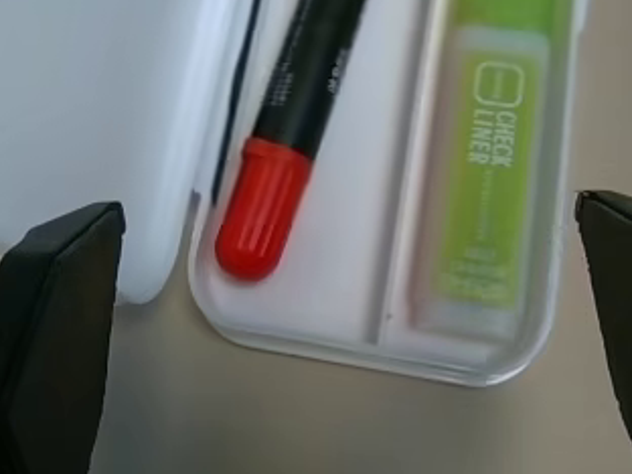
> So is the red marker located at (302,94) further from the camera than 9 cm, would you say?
yes
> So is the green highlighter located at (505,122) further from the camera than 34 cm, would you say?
no
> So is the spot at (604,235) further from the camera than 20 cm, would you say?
no
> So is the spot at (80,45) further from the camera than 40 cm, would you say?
no
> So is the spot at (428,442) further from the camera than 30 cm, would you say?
no
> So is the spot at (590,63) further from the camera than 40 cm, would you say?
no
